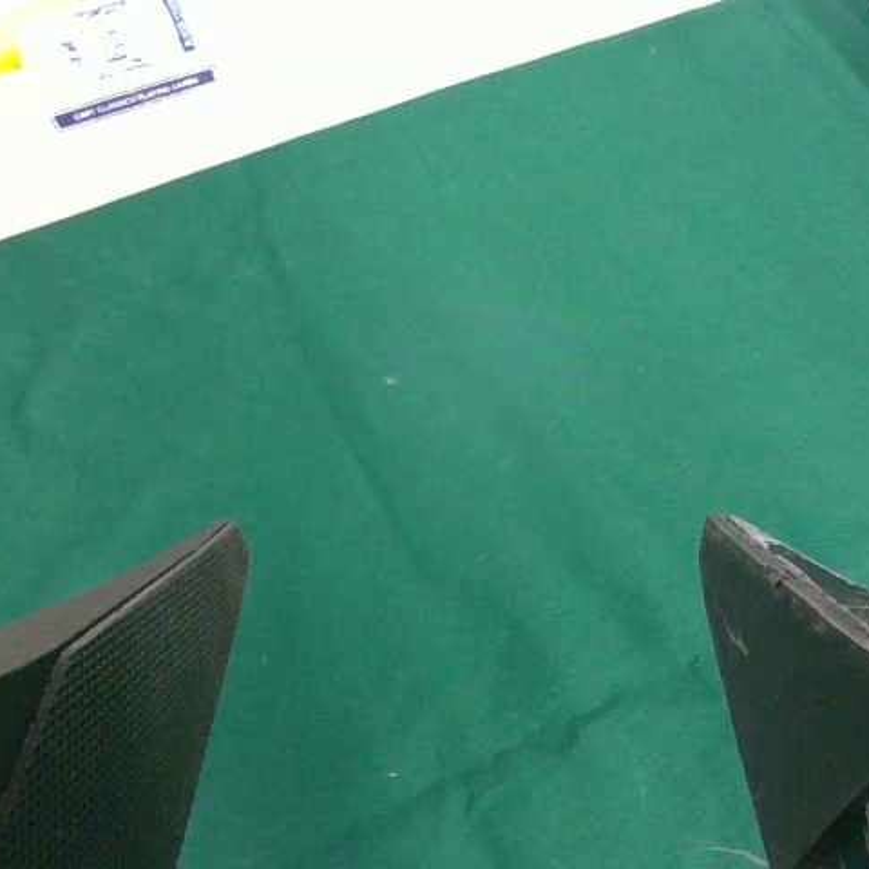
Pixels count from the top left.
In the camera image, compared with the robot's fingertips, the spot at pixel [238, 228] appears higher.
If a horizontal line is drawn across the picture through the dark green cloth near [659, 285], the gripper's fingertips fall below it.
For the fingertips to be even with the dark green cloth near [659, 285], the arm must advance 0.204 m.
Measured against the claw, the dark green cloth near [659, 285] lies right.
